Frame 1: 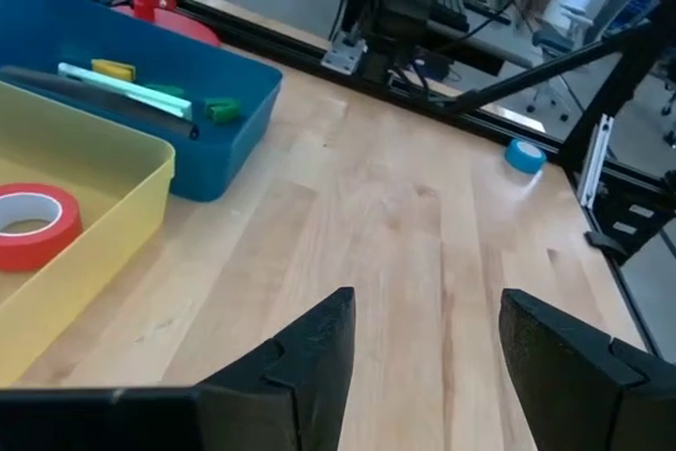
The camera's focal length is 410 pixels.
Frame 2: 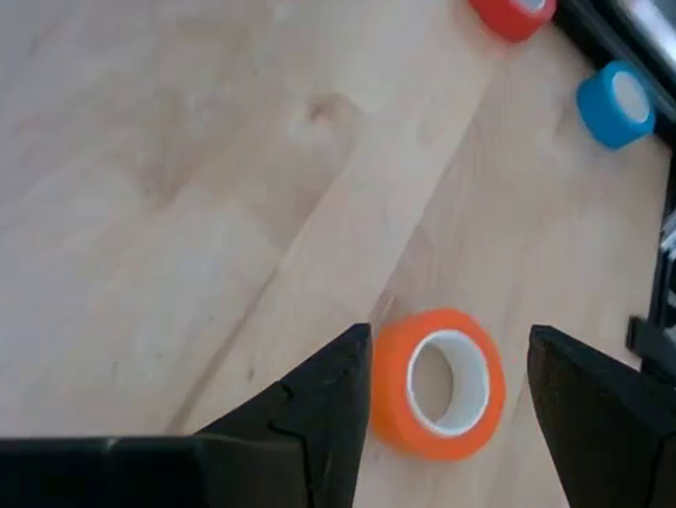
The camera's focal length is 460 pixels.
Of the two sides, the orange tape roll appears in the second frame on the right.
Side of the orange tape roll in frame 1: left.
